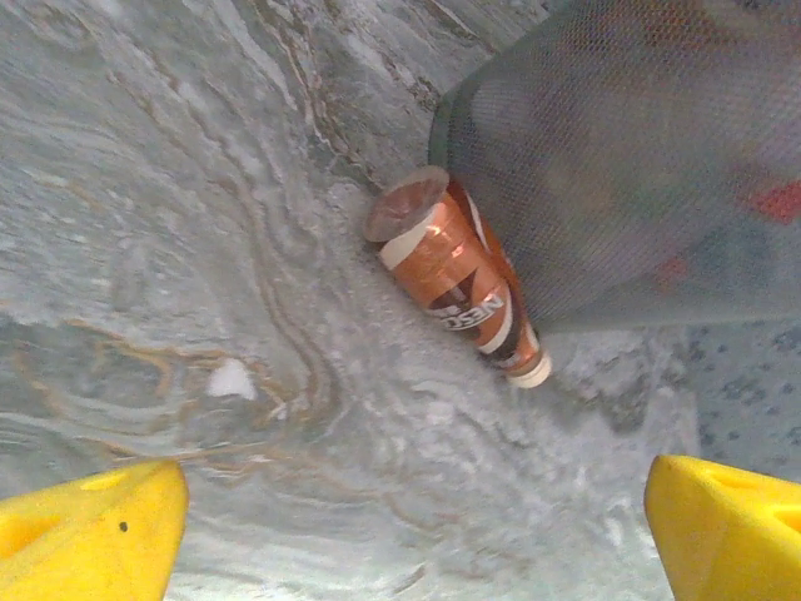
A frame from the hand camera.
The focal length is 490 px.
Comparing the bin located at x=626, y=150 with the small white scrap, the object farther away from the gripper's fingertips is the bin.
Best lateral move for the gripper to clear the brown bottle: left.
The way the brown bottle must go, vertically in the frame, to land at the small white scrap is down.
